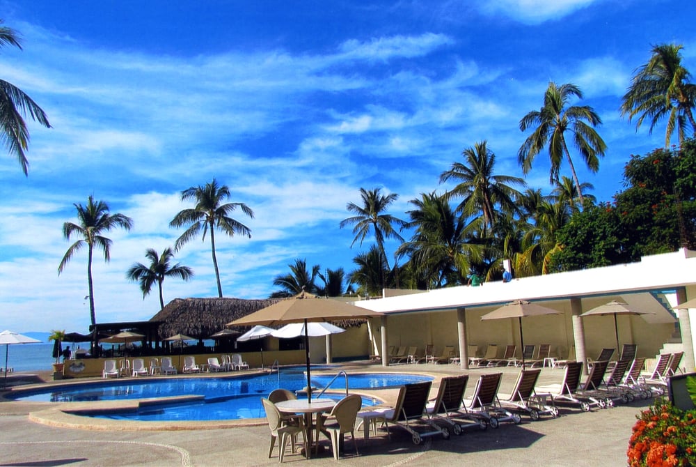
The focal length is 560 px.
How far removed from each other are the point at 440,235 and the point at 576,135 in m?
8.90

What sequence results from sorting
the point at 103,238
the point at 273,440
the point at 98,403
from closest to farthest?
the point at 273,440 < the point at 98,403 < the point at 103,238

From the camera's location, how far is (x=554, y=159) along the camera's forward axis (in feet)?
95.3

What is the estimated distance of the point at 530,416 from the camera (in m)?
8.76

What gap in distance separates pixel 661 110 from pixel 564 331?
11590 millimetres

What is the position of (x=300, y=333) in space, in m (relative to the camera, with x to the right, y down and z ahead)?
(-0.72, 1.52, 8.48)

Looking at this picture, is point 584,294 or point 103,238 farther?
point 103,238

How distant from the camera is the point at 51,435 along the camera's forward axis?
8898mm

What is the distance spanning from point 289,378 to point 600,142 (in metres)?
19.5

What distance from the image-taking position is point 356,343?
99.5 ft

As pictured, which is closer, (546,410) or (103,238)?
(546,410)

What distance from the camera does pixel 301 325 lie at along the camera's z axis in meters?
8.88

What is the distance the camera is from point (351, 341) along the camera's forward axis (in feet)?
98.9

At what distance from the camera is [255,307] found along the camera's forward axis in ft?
95.1

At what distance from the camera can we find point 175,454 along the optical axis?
23.1ft

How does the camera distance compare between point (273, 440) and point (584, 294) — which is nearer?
point (273, 440)

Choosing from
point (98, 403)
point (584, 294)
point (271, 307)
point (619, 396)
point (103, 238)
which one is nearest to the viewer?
point (271, 307)

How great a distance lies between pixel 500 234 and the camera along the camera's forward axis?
32.4 m

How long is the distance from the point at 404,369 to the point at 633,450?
56.1 ft

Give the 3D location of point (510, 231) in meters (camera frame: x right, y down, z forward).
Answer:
(9.28, -0.10, 31.84)

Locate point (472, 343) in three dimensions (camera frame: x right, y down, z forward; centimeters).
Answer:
(570, 503, 2558)

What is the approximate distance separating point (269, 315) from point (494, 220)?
2664 cm

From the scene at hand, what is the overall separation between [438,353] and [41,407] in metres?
18.2
